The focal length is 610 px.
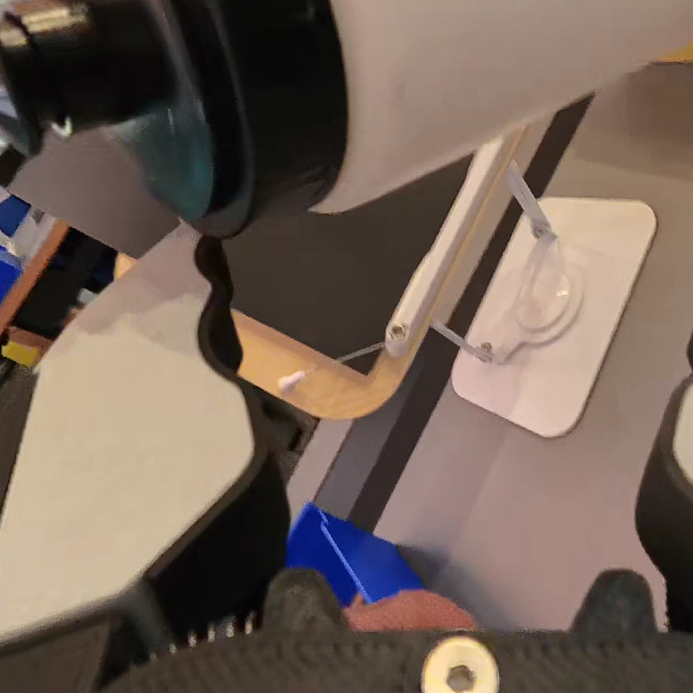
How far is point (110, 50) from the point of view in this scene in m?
0.08

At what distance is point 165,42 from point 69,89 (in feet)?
0.05

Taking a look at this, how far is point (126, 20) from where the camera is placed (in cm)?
8.0

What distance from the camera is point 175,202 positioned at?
0.348 feet

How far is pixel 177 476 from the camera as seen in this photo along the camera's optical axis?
0.255 ft

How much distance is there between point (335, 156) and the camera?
92mm

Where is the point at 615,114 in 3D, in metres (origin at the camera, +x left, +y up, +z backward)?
(-0.284, 0.247, -0.567)

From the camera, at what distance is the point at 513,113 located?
0.11 metres

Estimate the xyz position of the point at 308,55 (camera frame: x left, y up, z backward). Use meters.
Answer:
(0.004, 0.040, -0.079)

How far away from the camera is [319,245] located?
1.498 feet

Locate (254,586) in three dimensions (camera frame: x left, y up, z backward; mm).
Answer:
(9, -28, -83)

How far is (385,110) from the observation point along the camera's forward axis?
0.287ft

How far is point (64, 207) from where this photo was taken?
55.1 centimetres
